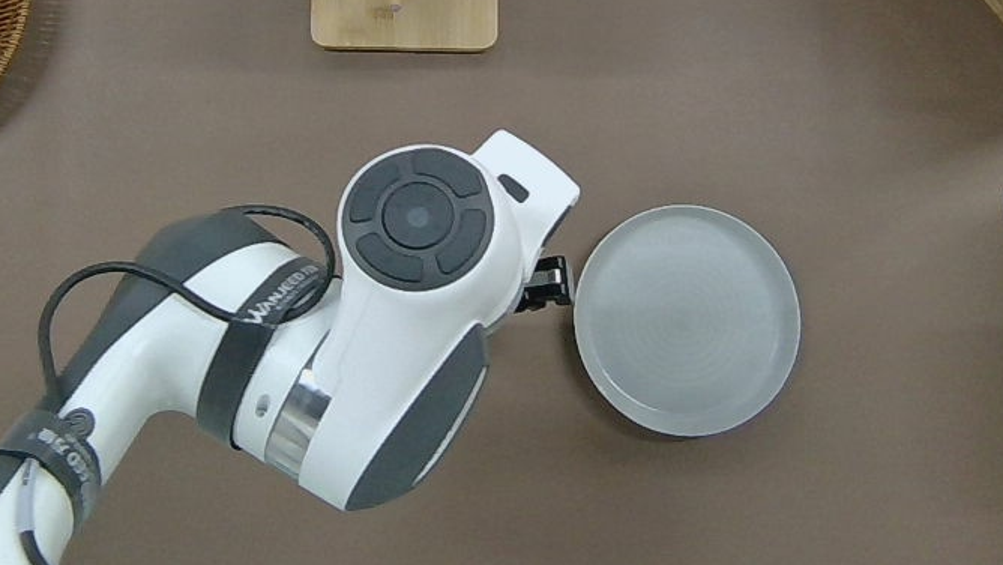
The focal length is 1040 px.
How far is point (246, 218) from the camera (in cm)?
54.1
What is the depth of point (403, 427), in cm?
47.6
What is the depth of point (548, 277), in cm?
69.6
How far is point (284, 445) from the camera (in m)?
0.484
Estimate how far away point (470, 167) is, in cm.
48.1
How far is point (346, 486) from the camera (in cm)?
47.9
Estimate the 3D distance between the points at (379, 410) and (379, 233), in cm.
8.2
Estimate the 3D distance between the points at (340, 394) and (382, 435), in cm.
2.6
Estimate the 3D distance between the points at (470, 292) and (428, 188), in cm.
5.0
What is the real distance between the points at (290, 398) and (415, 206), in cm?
10.7
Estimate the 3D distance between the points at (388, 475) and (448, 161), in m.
0.147
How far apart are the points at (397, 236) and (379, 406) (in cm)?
8.0
